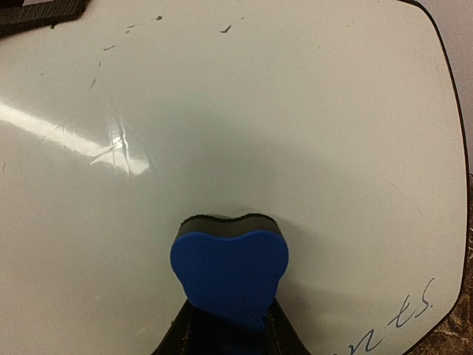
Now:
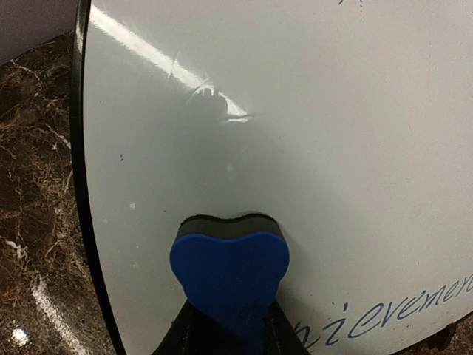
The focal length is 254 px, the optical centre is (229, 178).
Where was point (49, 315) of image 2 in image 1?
out of view
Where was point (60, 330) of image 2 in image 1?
out of view
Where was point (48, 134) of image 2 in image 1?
out of view
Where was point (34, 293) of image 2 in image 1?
out of view
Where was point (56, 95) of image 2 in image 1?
out of view
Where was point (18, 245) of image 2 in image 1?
out of view
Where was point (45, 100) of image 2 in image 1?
out of view
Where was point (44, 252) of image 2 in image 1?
out of view
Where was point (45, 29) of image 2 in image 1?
out of view
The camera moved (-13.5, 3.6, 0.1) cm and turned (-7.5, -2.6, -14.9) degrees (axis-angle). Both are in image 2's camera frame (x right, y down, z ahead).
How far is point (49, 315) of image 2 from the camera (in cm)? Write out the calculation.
In image 1: out of view, so can't triangulate
Depth by eye ≈ 14.2 cm
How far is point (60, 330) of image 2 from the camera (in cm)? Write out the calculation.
In image 1: out of view, so can't triangulate
Depth by eye ≈ 13.8 cm
